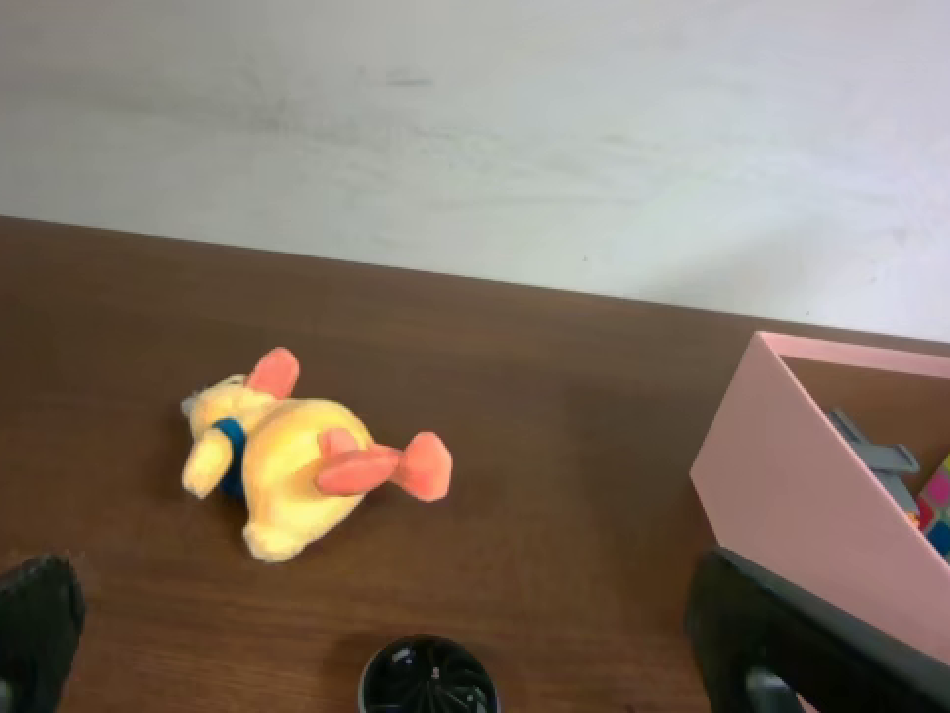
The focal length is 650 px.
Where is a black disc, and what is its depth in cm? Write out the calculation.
Pixel: (428, 676)
Edge pixels: (365, 674), (485, 674)
Apparent size = 485 - 365 = 120 px
Physical size ≈ 4.6 cm
Distance = focal length · physical size / apparent size = 650 · 4.6 / 120 = 24.9 cm
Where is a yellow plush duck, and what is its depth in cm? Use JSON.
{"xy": [287, 452], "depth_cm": 29.9}
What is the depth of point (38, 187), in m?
0.630
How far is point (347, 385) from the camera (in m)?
0.449
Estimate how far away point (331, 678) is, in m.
0.263
